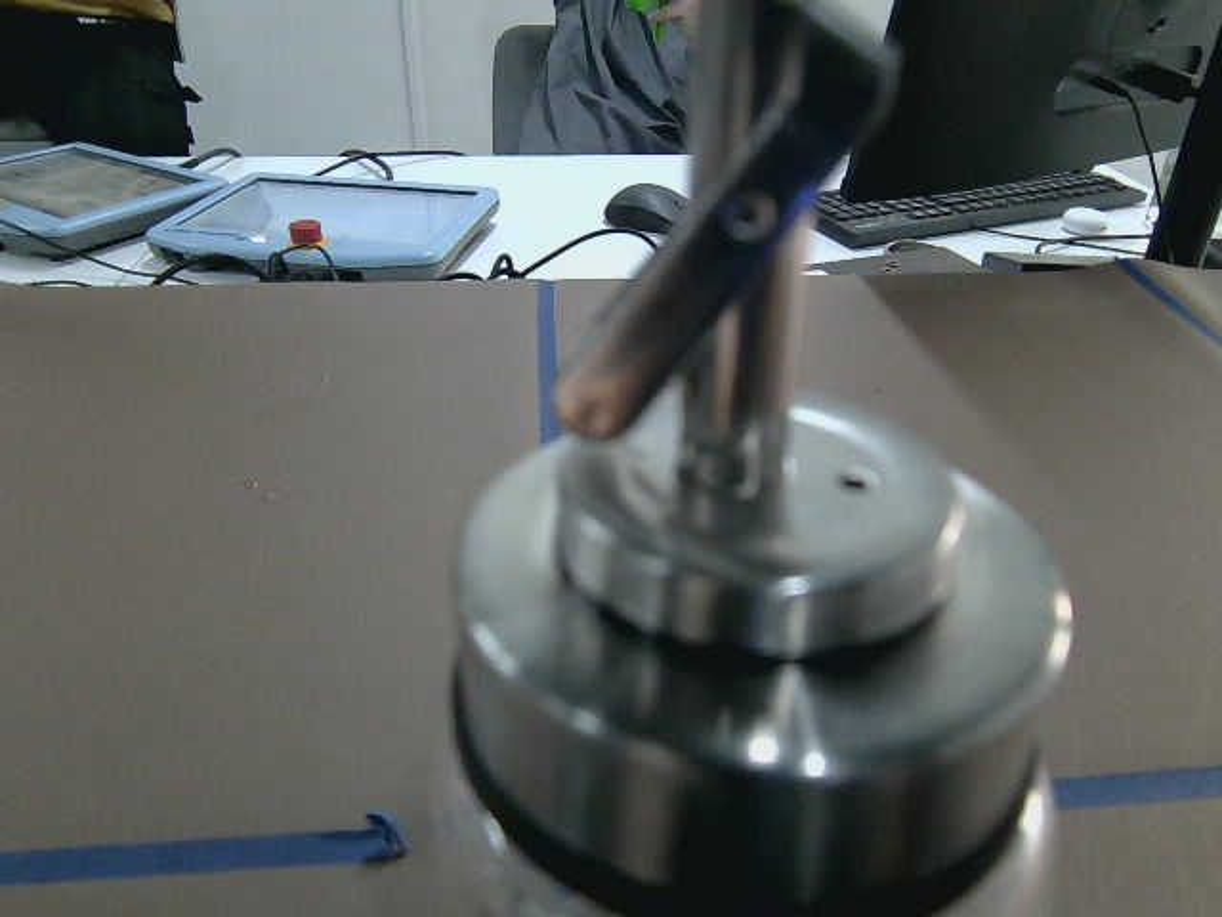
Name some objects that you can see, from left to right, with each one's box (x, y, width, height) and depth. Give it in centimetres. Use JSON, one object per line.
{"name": "blue tape strip", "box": [0, 812, 409, 74], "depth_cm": 24.5}
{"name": "light blue tablet", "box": [0, 143, 225, 115], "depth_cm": 92.2}
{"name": "light blue tablet", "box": [147, 174, 351, 107], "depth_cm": 86.6}
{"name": "red emergency stop button", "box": [288, 220, 35, 25], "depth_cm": 79.7}
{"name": "stainless steel manual grinder", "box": [454, 0, 615, 917], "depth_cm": 12.8}
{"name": "black office chair", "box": [493, 25, 61, 130], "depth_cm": 156.9}
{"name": "blue tape strip", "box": [537, 281, 24, 162], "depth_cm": 51.1}
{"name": "black computer mouse", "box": [603, 183, 84, 50], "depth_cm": 96.1}
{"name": "black keyboard", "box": [817, 172, 329, 76], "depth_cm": 95.7}
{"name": "black monitor", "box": [840, 0, 382, 201], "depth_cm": 62.2}
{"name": "blue tape strip", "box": [1054, 768, 168, 42], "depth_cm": 26.6}
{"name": "white computer mouse", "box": [1062, 206, 47, 29], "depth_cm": 99.0}

